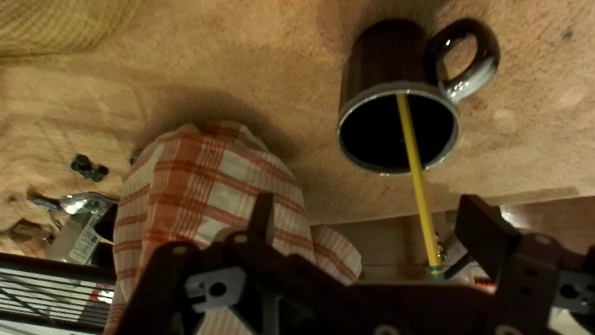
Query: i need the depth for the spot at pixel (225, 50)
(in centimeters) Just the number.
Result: 27.9
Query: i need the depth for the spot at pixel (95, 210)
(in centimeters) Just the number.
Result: 50.7
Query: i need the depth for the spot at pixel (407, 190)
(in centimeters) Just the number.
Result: 39.1
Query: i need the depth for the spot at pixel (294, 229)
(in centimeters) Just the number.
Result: 30.5
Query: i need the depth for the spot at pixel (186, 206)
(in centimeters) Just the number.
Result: 26.7
